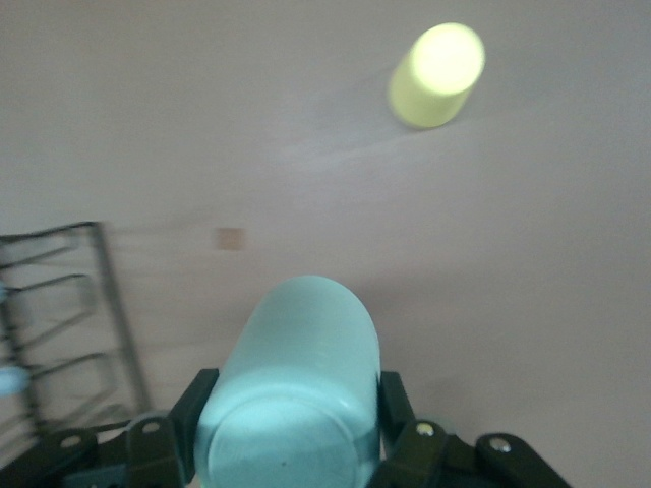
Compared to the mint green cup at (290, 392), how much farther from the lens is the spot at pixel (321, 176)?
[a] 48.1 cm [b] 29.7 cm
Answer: b
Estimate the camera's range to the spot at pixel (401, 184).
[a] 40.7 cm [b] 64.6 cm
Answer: a
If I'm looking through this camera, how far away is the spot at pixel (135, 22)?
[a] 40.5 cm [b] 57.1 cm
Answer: a
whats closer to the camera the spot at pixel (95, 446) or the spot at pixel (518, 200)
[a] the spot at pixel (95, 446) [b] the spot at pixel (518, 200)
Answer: a
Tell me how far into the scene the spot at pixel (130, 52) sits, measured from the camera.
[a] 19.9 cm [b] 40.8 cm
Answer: b
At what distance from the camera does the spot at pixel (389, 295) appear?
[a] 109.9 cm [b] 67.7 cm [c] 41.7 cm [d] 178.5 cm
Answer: c
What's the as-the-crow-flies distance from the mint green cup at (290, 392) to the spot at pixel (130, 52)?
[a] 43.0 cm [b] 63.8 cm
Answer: a
